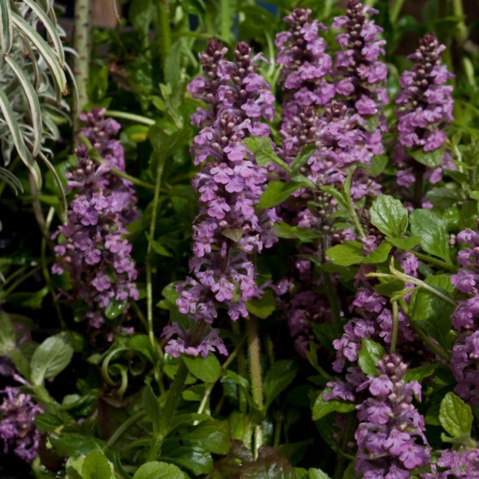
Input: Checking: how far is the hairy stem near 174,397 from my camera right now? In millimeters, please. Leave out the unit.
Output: 423
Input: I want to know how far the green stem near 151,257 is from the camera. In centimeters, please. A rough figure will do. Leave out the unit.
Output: 51
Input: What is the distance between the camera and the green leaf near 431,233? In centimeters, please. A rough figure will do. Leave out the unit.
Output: 44
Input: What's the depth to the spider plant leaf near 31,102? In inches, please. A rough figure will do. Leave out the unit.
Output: 18
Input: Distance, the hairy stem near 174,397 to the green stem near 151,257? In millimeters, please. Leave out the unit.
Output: 103
